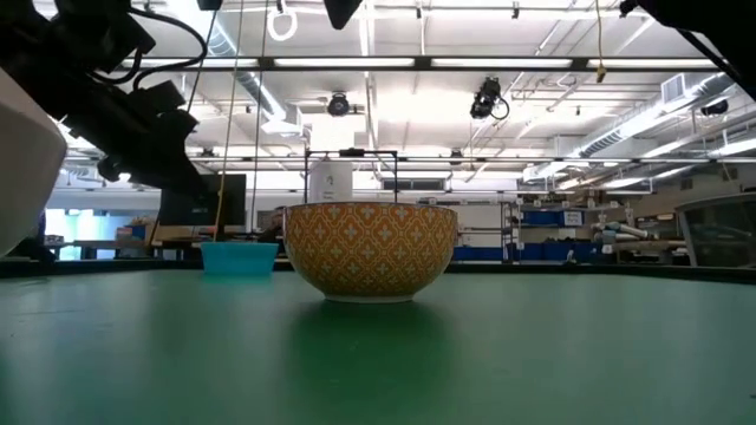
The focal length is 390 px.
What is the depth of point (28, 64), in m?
0.363
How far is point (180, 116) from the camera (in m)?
0.397
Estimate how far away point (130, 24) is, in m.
0.391
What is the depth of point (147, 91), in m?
0.439
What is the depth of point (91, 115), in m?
0.397
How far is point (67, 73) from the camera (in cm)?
38.2
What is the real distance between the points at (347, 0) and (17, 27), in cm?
36.9
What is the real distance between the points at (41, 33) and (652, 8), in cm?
57.3
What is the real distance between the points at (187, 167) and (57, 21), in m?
0.185
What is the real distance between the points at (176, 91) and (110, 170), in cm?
12.9
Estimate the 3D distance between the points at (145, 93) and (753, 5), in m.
0.570
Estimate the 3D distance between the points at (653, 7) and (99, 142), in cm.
54.9
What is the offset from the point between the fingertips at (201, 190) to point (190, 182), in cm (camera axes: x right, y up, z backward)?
0.3, 0.8, 3.5
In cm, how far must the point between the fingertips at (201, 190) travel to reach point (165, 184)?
4.1
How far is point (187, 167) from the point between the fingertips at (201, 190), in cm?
4.8
